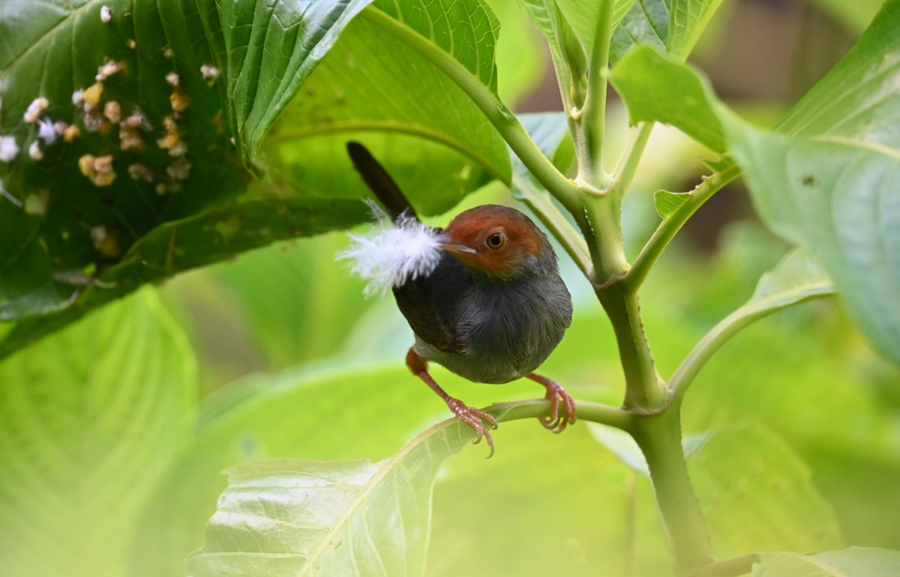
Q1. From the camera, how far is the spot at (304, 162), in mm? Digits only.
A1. 350

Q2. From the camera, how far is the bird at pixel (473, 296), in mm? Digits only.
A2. 315

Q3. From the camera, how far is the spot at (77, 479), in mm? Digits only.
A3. 409

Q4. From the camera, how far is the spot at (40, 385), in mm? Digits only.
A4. 403

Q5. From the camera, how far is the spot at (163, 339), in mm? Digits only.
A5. 432

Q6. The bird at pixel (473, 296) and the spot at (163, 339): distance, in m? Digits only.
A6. 0.161

